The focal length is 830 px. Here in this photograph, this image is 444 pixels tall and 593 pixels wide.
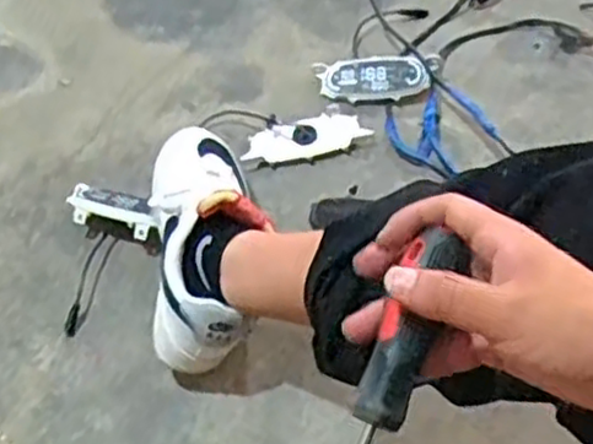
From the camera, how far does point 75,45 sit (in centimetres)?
109.7

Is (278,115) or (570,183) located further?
(278,115)

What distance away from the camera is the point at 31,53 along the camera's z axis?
1.113m

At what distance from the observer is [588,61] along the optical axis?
1024 millimetres

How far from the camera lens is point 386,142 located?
0.968 metres

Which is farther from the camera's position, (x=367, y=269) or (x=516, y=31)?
(x=516, y=31)

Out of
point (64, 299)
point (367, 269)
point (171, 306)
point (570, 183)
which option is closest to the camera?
point (367, 269)

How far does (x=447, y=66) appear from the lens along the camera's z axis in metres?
1.013

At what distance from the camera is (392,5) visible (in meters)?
1.105

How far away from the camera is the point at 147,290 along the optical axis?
2.978ft

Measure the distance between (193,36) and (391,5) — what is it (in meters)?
0.266

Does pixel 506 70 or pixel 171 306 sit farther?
pixel 506 70

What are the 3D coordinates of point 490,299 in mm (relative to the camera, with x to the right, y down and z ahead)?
(90, 36, 383)

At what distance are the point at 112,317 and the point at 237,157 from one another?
0.232 metres

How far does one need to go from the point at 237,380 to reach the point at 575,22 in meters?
0.630

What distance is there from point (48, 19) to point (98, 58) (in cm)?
11.8

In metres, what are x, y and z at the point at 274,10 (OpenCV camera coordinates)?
(-0.029, -0.281, 1.104)

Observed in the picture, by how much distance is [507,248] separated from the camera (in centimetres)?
40.3

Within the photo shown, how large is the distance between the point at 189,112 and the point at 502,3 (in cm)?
44.0

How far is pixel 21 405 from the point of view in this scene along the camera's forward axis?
2.759 feet

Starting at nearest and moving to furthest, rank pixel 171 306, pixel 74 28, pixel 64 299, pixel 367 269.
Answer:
pixel 367 269, pixel 171 306, pixel 64 299, pixel 74 28

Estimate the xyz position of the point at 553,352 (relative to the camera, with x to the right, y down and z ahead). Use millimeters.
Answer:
(115, 59, 370)

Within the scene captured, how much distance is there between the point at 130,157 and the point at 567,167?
60.9 cm
